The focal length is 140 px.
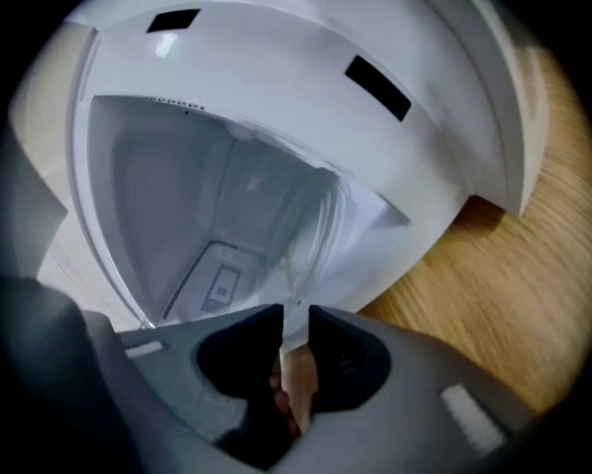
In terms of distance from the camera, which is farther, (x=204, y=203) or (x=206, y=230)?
(x=206, y=230)

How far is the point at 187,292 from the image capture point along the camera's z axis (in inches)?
9.22

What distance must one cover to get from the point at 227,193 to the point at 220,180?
0.107 feet

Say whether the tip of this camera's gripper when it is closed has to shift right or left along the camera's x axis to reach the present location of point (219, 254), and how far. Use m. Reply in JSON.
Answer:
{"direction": "left", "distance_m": 0.208}

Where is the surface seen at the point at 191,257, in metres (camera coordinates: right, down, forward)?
(-0.245, 0.049, 0.275)

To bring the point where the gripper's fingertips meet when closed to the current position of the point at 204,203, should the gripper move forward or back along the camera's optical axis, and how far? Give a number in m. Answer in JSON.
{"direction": "forward", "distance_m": 0.157}

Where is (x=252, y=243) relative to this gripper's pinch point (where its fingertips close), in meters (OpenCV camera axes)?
(-0.119, -0.035, 0.281)

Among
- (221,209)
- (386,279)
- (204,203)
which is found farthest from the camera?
(221,209)

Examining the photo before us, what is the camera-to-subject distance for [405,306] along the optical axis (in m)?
0.083

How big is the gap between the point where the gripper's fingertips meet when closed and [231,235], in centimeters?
31.9

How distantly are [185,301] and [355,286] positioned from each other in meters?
0.307

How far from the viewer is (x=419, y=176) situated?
45mm

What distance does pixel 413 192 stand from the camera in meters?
0.049

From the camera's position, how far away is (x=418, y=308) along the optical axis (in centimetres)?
7.3

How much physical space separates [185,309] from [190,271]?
89 millimetres

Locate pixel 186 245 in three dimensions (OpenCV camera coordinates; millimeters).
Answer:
(-234, 20, 250)

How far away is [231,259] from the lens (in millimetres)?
371

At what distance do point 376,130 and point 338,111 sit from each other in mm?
15

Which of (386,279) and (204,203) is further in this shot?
(204,203)

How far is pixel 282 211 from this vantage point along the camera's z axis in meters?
0.327

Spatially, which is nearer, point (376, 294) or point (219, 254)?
point (376, 294)

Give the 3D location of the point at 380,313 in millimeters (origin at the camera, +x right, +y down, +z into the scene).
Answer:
(71, 65, 99)

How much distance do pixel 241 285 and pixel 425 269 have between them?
36.4cm

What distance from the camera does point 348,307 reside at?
9.8cm

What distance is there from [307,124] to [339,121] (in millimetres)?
11

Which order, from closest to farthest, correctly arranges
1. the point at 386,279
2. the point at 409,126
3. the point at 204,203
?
the point at 409,126
the point at 386,279
the point at 204,203

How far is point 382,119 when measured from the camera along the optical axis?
0.035 meters
